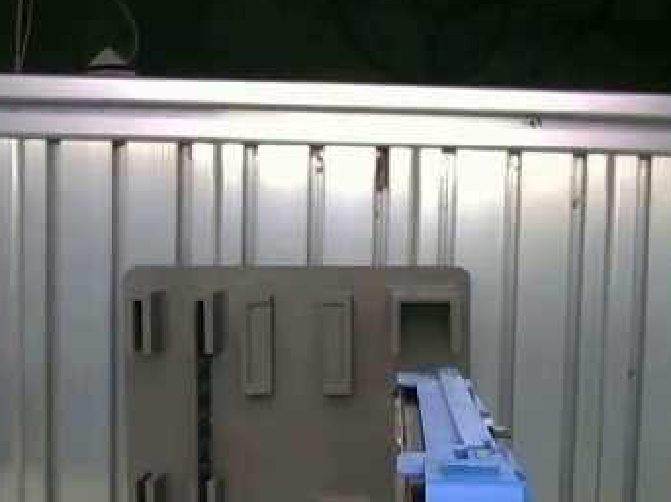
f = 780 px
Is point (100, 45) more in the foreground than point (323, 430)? no
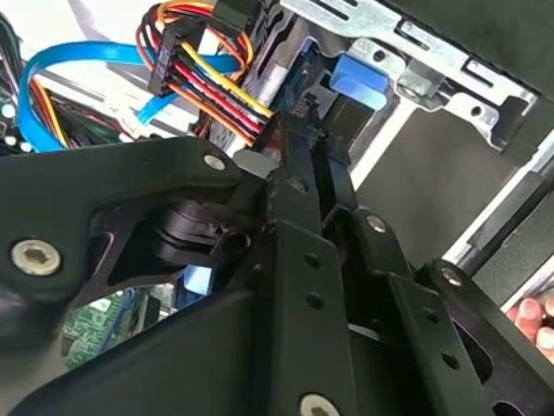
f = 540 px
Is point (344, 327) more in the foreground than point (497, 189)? yes
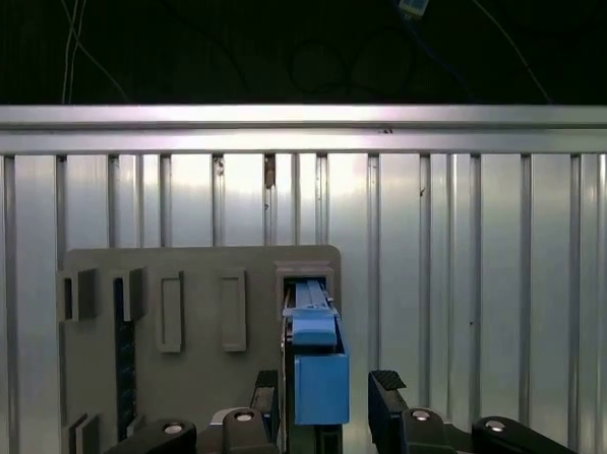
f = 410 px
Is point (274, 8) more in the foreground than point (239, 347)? no
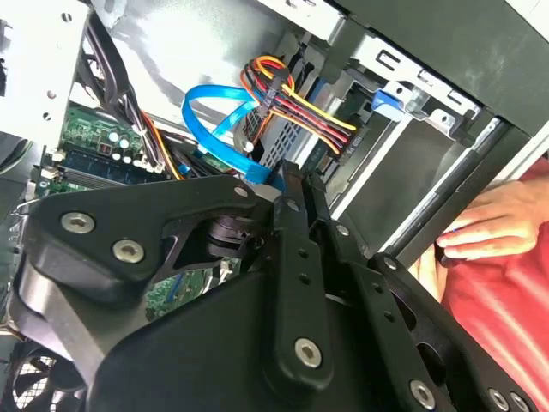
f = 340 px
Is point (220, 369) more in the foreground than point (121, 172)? yes
